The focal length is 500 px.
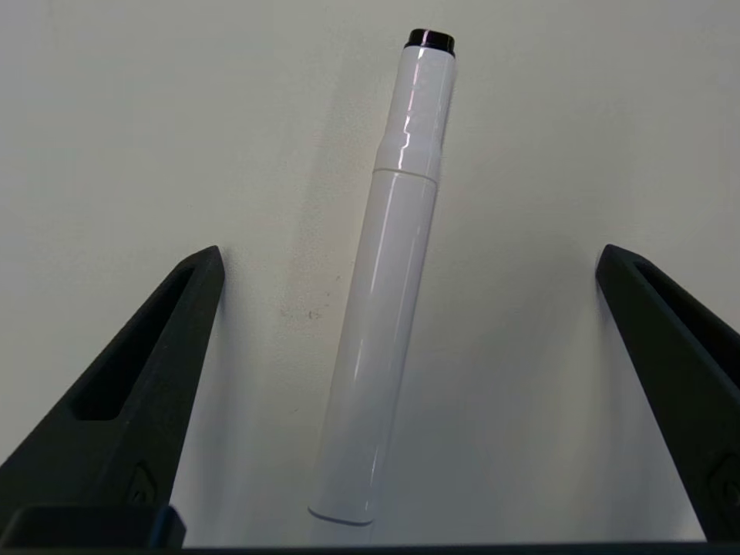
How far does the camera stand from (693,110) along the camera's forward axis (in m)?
0.131

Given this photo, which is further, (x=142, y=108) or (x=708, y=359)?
(x=142, y=108)

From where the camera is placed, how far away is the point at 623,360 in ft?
0.421

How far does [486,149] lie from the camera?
133 mm

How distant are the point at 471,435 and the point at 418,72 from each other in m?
0.096

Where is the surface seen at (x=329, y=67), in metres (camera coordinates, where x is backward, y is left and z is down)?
(-0.137, 0.011, -0.058)

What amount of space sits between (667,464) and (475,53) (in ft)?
0.394

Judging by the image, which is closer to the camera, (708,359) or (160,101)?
(708,359)

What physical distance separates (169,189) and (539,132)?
0.102 metres

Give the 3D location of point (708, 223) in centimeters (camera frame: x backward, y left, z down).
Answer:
(-12.9, -9.0, -1.4)

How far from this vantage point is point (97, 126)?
0.140m

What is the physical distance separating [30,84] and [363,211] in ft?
0.333

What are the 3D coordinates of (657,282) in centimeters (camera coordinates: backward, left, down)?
(-10.2, -6.0, 0.1)

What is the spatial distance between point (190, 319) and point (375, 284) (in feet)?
0.153

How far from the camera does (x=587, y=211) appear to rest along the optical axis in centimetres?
13.1

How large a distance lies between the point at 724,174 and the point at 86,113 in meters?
0.175

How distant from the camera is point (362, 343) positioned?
0.126 m

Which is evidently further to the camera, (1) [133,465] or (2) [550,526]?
(2) [550,526]

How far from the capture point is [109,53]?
0.141 meters

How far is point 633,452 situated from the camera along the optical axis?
127 millimetres

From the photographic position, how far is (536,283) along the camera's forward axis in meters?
0.131
